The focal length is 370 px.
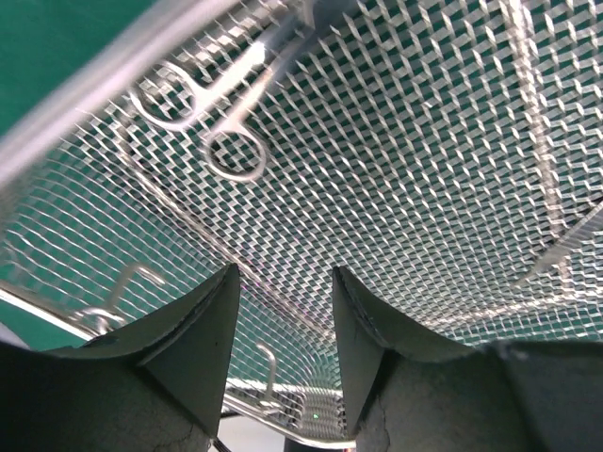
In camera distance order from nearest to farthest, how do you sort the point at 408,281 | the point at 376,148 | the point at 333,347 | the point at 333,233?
1. the point at 376,148
2. the point at 333,233
3. the point at 408,281
4. the point at 333,347

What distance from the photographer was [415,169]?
157 millimetres

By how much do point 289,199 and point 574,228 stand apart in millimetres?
135

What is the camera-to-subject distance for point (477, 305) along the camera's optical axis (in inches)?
9.05

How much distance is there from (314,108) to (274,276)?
117 mm

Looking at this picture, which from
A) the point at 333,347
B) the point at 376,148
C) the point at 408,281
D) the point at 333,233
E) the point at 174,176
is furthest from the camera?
the point at 333,347

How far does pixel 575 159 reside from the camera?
14.5 centimetres

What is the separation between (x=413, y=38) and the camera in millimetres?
118

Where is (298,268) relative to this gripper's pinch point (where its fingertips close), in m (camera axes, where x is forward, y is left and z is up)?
(0.070, -0.004, -0.006)

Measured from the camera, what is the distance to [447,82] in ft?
0.42

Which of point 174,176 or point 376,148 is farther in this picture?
point 174,176

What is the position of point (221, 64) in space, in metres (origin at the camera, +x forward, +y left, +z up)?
(0.129, 0.027, 0.058)

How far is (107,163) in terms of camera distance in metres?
0.16

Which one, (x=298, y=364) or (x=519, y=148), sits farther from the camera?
(x=298, y=364)

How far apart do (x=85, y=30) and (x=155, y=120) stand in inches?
1.45

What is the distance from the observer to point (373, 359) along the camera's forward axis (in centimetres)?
6.9

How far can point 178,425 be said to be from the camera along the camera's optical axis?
7.7 cm

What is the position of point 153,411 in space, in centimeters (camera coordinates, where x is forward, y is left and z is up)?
(6.4, 2.5, -3.2)

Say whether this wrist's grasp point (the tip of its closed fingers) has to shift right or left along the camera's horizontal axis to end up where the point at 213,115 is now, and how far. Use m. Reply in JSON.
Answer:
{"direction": "left", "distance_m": 0.029}

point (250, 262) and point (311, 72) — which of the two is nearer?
point (311, 72)

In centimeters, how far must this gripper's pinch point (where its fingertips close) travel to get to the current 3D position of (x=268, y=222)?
4.8

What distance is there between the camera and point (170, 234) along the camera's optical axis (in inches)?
7.31

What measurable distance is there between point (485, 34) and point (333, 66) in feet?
0.16

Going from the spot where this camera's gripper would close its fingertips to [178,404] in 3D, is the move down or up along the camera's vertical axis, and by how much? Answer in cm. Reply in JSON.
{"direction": "down", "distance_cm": 1.9}

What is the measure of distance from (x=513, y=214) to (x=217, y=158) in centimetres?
13.8

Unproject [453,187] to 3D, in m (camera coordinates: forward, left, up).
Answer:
(0.162, -0.068, 0.019)

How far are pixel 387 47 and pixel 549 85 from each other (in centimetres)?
5.7
